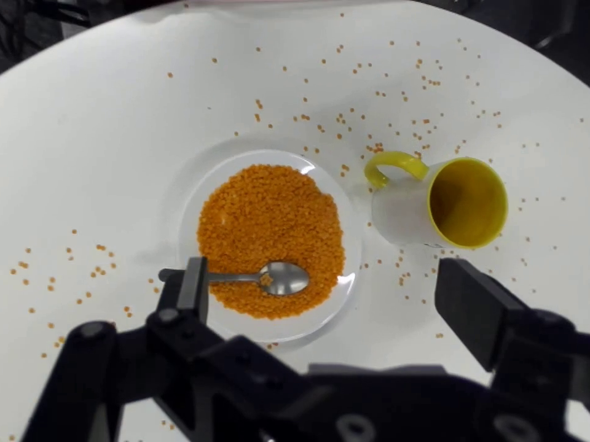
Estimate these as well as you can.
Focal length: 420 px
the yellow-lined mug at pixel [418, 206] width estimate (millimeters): 77
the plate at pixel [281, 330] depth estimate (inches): 16.2
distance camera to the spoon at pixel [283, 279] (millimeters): 415
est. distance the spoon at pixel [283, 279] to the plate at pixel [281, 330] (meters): 0.050
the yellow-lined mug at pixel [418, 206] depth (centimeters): 37.2
